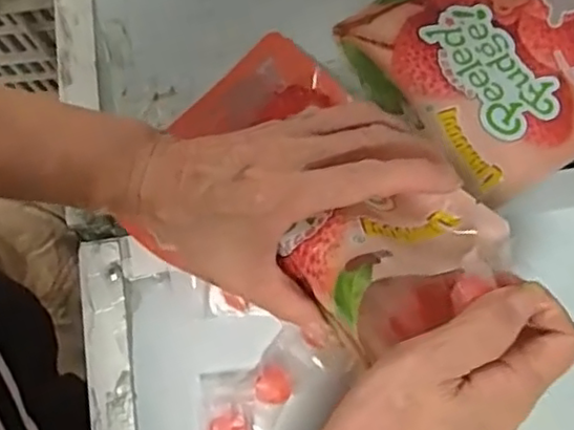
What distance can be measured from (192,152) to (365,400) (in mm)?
146

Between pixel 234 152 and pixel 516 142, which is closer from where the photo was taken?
pixel 234 152

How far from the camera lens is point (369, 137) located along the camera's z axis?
0.306 meters

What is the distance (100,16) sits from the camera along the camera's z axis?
429 mm

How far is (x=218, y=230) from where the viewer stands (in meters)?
0.307

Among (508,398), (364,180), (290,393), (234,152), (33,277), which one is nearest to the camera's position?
(508,398)

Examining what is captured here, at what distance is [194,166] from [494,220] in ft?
0.467

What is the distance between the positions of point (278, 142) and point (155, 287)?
0.446ft

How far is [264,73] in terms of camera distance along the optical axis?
16.46 inches

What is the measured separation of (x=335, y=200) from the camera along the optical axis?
286 millimetres

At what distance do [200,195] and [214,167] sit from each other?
15 mm

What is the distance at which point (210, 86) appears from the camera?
417 mm

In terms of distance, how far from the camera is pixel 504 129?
0.402 m

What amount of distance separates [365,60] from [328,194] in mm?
166

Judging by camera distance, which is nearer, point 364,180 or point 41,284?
point 364,180

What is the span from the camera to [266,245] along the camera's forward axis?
306mm

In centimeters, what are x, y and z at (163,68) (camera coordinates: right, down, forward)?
(-8.0, -9.4, 42.0)

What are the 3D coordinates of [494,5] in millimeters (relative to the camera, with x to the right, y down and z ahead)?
(139, -140, 426)

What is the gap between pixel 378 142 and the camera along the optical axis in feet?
1.001

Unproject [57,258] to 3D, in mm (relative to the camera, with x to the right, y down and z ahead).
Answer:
(-171, 32, 495)

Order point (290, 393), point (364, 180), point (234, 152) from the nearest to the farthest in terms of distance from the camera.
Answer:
point (364, 180) < point (234, 152) < point (290, 393)

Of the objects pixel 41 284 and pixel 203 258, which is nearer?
pixel 203 258

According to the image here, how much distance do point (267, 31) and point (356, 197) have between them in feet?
0.607
